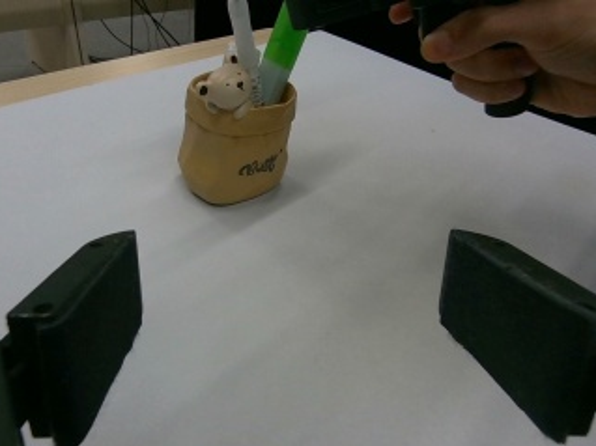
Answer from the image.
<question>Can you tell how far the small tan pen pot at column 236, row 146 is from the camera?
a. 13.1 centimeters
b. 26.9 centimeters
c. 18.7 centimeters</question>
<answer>b. 26.9 centimeters</answer>
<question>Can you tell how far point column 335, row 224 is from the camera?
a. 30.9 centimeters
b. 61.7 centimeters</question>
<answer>a. 30.9 centimeters</answer>
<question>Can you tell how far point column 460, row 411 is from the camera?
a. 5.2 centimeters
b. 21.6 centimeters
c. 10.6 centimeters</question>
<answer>b. 21.6 centimeters</answer>
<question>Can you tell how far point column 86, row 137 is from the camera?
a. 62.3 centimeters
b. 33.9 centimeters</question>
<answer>b. 33.9 centimeters</answer>
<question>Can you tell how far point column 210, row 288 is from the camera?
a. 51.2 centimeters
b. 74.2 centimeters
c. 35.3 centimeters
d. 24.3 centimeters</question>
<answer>d. 24.3 centimeters</answer>
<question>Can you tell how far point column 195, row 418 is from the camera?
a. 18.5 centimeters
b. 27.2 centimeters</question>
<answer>a. 18.5 centimeters</answer>
